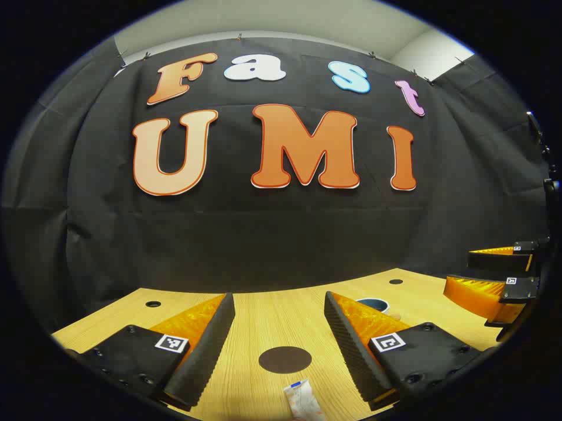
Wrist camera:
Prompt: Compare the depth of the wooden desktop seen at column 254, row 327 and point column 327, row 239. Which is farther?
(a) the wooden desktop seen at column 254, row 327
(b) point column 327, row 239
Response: b

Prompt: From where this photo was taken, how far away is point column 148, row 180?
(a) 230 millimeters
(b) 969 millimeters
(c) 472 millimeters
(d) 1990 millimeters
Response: c

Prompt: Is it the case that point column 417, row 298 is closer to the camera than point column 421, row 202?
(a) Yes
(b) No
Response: a

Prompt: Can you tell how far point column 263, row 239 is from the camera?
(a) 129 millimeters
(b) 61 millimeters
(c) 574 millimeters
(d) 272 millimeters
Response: c

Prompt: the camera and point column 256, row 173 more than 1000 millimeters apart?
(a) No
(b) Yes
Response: a

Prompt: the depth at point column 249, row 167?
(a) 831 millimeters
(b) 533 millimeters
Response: b

